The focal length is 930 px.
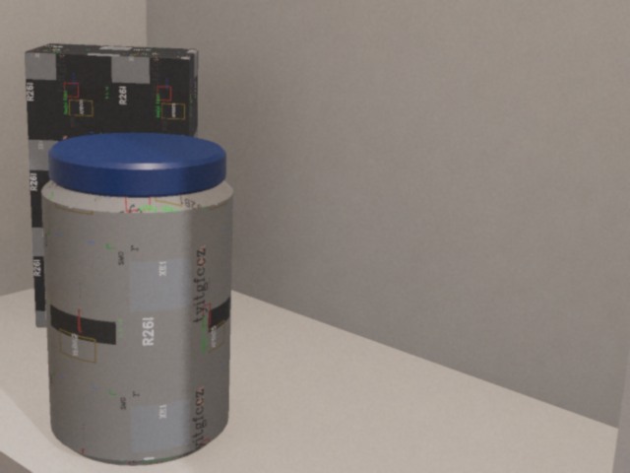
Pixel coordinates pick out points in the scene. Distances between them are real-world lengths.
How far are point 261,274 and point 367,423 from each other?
0.631 feet

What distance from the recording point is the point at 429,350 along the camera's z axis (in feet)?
1.850

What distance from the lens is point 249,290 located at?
2.171ft

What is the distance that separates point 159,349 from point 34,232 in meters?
0.197

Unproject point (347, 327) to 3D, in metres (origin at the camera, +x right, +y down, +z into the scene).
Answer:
(0.021, 0.059, 0.605)

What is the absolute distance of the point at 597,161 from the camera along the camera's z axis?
471 millimetres

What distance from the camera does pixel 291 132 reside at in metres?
0.608

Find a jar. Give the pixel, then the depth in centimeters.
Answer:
[138,295], 40.4 centimeters

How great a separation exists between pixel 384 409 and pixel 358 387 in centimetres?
2.9

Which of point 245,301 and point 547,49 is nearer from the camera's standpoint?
point 547,49

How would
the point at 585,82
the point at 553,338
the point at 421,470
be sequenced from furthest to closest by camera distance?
the point at 553,338
the point at 585,82
the point at 421,470

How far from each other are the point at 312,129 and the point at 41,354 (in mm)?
215

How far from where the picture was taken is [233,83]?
2.084 feet

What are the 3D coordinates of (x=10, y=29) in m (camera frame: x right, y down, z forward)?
(-0.197, -0.134, 0.605)

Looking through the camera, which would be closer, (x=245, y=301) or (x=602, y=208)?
(x=602, y=208)

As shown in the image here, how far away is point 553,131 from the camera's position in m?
0.484

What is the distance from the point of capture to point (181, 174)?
40.1 cm

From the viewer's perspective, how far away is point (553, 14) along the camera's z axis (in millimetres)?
473
